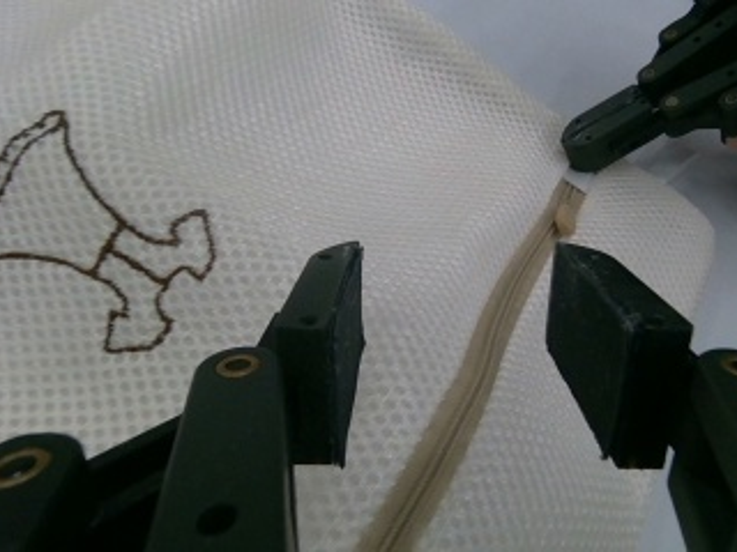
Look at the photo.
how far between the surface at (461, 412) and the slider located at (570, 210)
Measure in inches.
~4.5 inches
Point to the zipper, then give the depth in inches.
(484, 346), 7.0 inches
